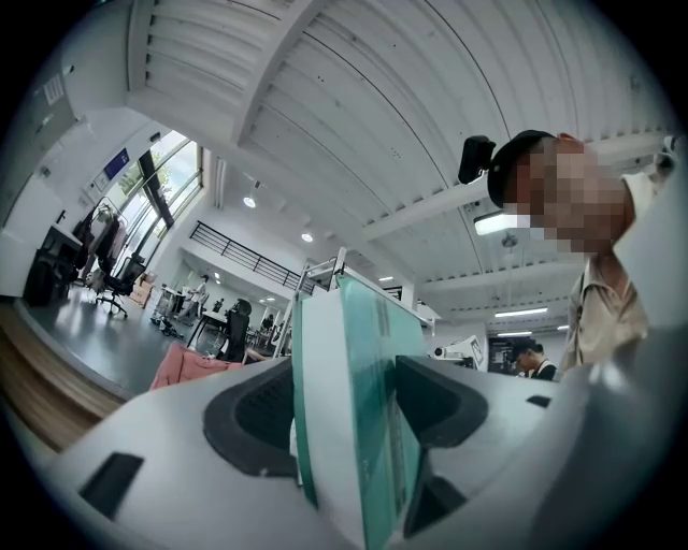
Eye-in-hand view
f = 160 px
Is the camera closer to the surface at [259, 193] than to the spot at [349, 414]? Nope.
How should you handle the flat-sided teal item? Use steady, moderate pressure on its flat sides so it doesn't slip or get crushed.
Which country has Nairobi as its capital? Kenya
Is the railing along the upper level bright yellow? No, it's black.
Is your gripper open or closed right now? It is closed around a green and white object.
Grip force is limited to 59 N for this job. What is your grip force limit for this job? 59 N
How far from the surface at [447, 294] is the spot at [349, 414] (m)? 4.26 metres.
